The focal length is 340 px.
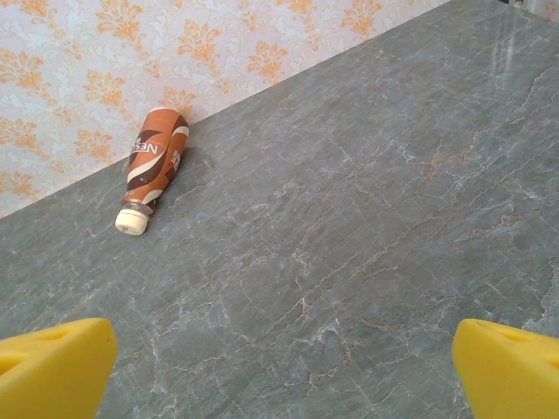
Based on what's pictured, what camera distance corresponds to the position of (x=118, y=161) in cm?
52.4

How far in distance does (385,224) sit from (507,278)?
0.308 feet

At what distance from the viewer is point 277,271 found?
29.7 centimetres

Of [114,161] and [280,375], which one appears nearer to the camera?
[280,375]

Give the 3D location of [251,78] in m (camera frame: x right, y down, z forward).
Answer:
(-0.046, -0.184, 0.491)

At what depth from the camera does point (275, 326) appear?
26.6 cm

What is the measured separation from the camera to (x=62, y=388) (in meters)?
0.073

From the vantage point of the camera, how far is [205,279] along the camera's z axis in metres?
0.319

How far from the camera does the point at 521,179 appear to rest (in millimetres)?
270

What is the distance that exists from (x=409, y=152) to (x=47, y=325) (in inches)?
16.17

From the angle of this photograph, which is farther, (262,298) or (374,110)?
(374,110)

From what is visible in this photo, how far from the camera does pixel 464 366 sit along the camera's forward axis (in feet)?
0.292

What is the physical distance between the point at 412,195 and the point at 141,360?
274mm

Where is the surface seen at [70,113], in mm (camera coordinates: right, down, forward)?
(-295, -130, 469)

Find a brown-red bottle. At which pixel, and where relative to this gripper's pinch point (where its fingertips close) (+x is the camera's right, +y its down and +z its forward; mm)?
(153, 161), offset (-152, -88, 305)

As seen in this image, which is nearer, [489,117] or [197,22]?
[489,117]

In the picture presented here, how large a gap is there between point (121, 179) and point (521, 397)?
507 mm

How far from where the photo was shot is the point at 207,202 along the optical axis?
38.8 centimetres
